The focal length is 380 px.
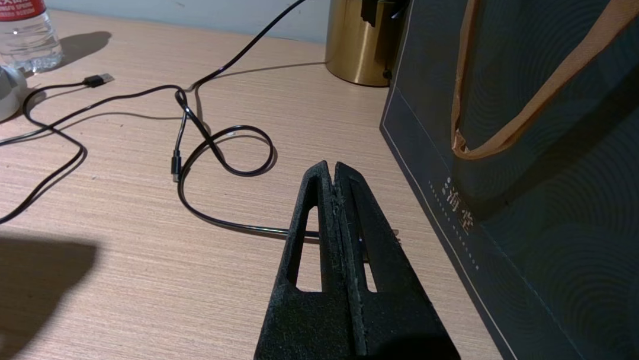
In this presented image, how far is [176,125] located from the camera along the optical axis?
400 millimetres

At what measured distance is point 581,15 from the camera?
175mm

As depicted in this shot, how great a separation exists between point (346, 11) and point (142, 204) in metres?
0.321

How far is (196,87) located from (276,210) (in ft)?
0.729

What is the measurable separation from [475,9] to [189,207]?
25.1 centimetres

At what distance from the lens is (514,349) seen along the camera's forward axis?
238mm

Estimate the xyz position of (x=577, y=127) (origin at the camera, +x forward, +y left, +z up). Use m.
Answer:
(0.182, -0.118, 0.024)

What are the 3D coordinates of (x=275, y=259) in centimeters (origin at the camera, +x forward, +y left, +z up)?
(29.0, 3.4, -6.0)

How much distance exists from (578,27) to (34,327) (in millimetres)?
339

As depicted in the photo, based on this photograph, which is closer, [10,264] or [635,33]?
[635,33]

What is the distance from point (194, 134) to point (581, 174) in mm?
327

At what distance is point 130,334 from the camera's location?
233 millimetres

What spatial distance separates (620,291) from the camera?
0.167m

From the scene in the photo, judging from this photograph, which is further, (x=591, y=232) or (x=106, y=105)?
(x=106, y=105)

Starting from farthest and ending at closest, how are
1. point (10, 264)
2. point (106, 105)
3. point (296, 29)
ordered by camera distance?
point (296, 29) > point (106, 105) > point (10, 264)

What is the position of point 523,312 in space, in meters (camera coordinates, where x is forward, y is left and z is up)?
(0.228, -0.119, -0.077)

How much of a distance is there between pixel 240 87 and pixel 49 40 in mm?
232

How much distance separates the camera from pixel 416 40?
331 mm

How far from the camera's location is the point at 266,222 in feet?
1.031

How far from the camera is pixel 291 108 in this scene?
44.4 cm

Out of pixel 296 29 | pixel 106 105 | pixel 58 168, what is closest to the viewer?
pixel 58 168

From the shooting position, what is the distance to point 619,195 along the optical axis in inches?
6.49
